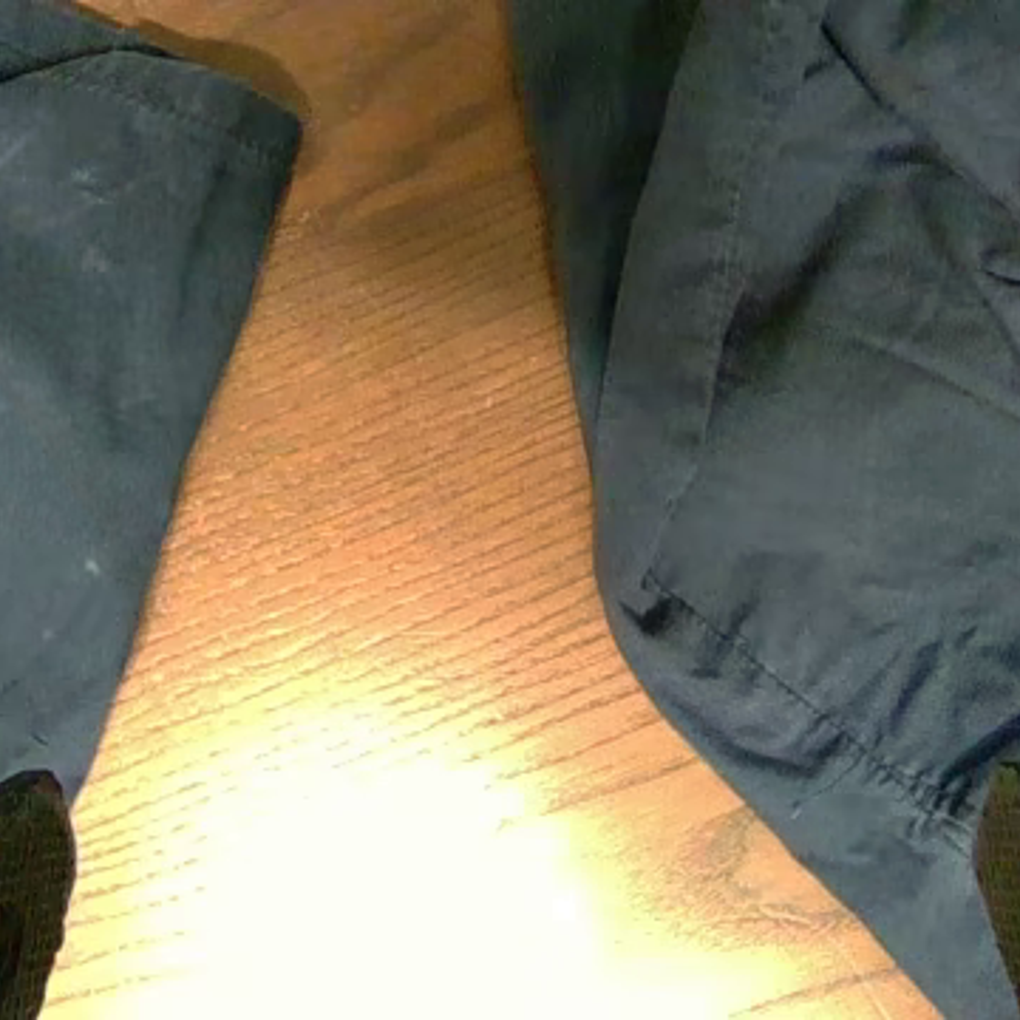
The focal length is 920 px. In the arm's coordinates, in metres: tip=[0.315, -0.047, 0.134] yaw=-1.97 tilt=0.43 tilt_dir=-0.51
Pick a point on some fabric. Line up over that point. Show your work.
Fabric: pixel (993, 250)
Where the gripper would land: (488, 641)
Offset right in the picture ≈ 0.119 m
Offset up in the picture ≈ 0.097 m
Picture right, in the arm's axes = (cos(yaw), sin(yaw)) = (cos(-1.97), sin(-1.97)) = (-0.389, -0.921)
Picture up, in the arm's axes = (-sin(yaw), cos(yaw)) = (0.921, -0.389)
Move = offset right * picture right + offset up * picture up = 0.119 * (-0.389, -0.921) + 0.097 * (0.921, -0.389) = (0.043, -0.147) m
Target = tip + move = (0.315, -0.047) + (0.043, -0.147) = (0.358, -0.194) m
Length of the move = sqrt(0.043^2 + (-0.147)^2) = 0.153 m
Lined up already (within 0.02 m)? 0.153 >= 0.02, so no
